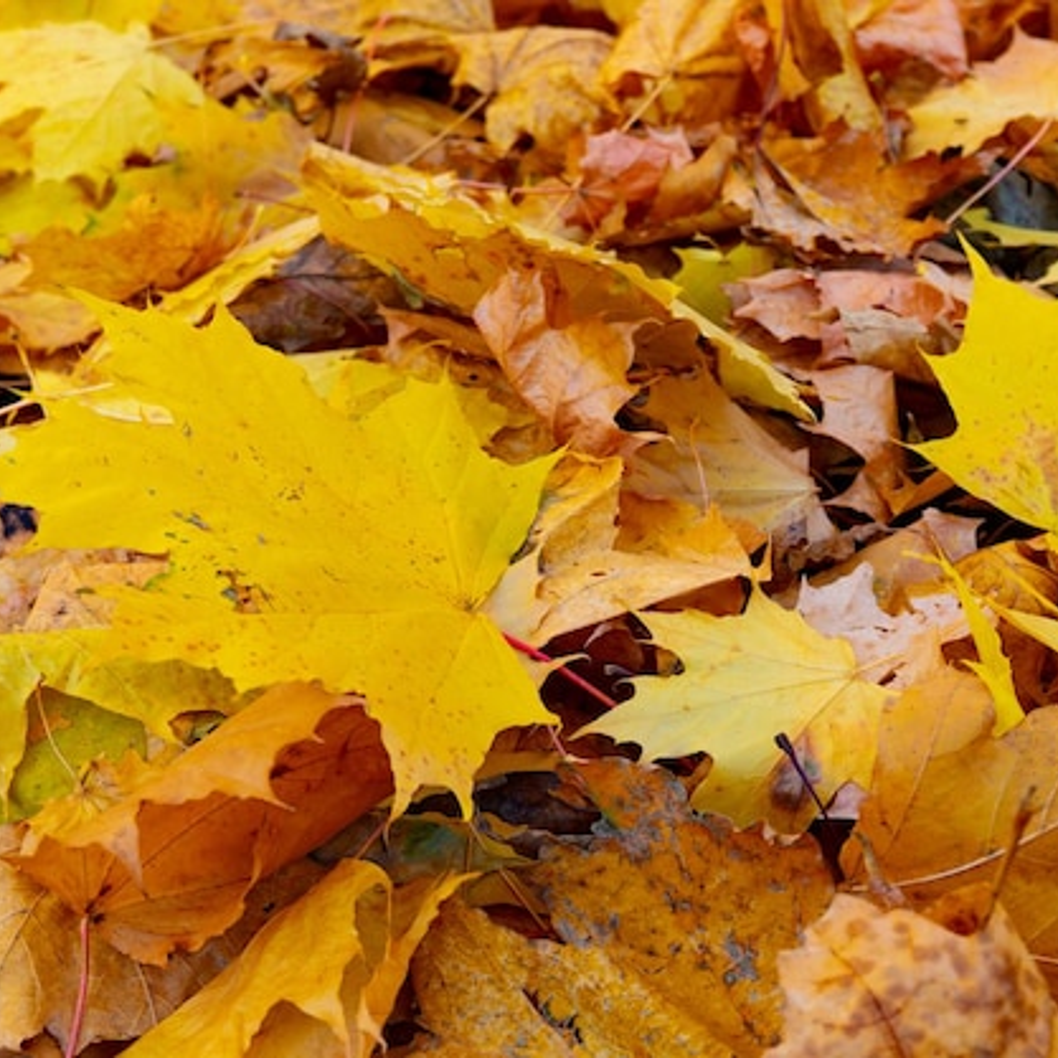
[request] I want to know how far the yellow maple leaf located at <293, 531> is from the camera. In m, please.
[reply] 0.487 m
